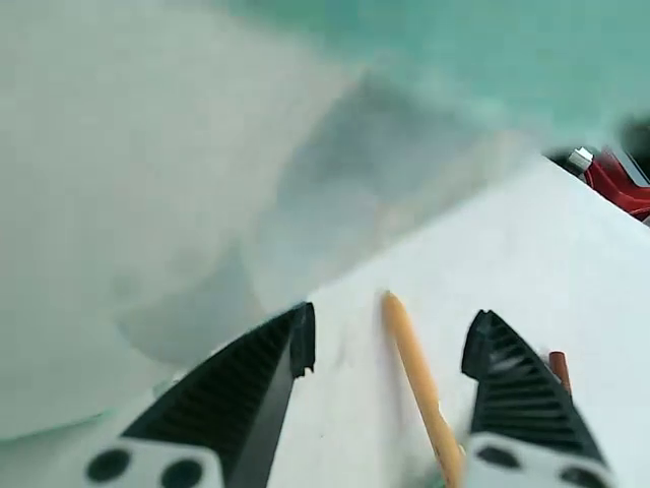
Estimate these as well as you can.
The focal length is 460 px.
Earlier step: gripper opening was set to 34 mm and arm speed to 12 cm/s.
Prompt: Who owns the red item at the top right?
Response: The photo can't show who owns it.

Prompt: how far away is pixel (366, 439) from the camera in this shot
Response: 8.5 inches

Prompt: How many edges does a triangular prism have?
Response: Nine edges

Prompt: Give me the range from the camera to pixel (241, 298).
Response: 8.9 inches

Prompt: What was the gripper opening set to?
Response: The gripper opening was set to 34 mm.

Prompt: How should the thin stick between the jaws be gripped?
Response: Gently, around its middle

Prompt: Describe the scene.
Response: Two black ridged gripper jaws reach over a white surface, with a slim orange stick lying between them. A large, blurry pale and teal shape fills much of the upper left. A red item is partly visible at the right edge, and a reddish-brown stick shows beside the right jaw.

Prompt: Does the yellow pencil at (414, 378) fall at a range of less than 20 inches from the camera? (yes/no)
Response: yes

